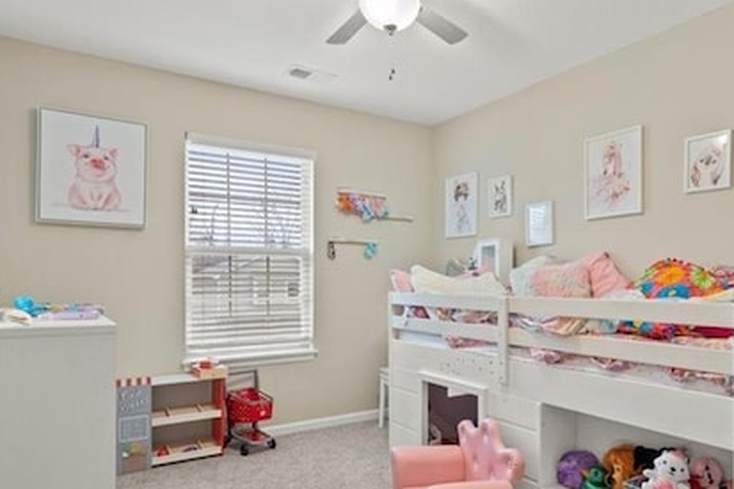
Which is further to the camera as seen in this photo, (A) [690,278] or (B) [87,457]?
(A) [690,278]

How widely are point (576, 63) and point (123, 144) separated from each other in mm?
2918

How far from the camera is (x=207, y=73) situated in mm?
3895

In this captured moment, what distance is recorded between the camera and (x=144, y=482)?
10.4 feet

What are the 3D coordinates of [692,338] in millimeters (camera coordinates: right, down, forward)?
(1069, 308, 1608)

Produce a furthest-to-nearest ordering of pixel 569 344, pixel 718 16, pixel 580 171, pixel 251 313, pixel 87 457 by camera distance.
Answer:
pixel 251 313 > pixel 580 171 > pixel 718 16 > pixel 569 344 > pixel 87 457

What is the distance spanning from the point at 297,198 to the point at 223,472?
201 cm

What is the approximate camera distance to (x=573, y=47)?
10.2ft

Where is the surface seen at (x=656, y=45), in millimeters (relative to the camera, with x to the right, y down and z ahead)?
(1621, -1110, 2864)

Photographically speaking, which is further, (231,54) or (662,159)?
(231,54)

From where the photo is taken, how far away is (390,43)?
321 cm

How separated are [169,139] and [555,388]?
3.05 metres

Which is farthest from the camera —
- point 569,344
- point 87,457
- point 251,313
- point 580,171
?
point 251,313

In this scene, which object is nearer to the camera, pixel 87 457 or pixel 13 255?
pixel 87 457

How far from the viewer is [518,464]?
200cm

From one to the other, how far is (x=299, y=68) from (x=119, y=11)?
3.37 feet

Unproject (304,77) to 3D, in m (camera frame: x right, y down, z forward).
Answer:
(-0.39, -1.12, 3.84)

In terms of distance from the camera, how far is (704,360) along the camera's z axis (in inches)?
58.3

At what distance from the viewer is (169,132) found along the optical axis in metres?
3.89

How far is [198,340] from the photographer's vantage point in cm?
388

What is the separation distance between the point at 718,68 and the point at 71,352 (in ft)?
9.75

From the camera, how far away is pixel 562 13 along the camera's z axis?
273cm

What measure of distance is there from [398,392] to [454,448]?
0.68m
